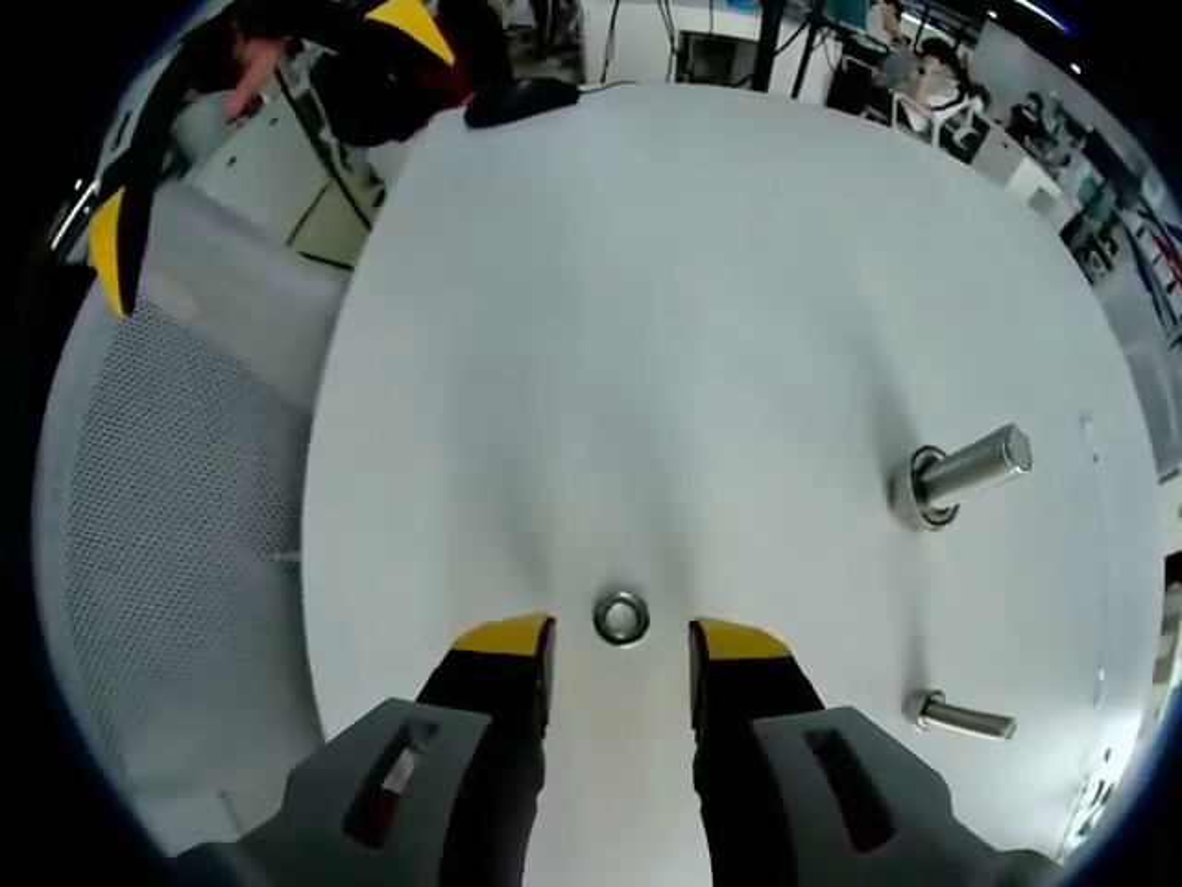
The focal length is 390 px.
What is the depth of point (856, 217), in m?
0.192
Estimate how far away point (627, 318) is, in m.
0.163
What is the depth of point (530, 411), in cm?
15.0
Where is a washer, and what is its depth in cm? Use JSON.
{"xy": [621, 618], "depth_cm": 12.4}
